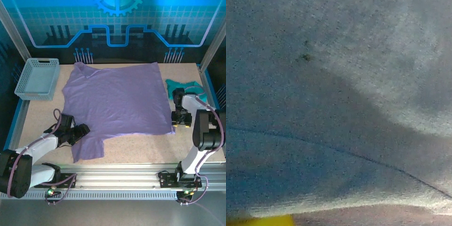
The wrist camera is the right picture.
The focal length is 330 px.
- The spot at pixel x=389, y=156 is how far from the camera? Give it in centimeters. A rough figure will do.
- It's about 10 centimeters away.
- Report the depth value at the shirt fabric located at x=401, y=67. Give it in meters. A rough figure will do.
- Its depth is about 0.10 meters.
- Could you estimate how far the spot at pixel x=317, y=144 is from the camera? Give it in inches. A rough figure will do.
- Around 4 inches.
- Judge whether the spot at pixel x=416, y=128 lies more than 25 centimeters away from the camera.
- No.
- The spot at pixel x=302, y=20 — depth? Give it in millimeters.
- It's 83 millimeters away.
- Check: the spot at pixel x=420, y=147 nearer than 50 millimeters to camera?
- No.
